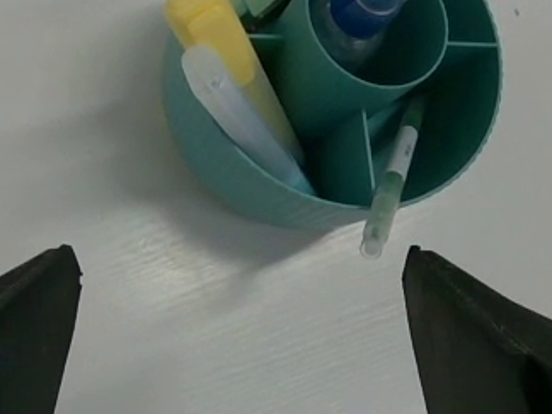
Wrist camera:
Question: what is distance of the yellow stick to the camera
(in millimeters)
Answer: approx. 241 millimetres

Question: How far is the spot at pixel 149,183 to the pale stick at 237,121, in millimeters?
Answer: approx. 105 millimetres

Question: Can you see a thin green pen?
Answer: yep

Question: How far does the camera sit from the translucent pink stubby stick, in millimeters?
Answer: can't see any translucent pink stubby stick

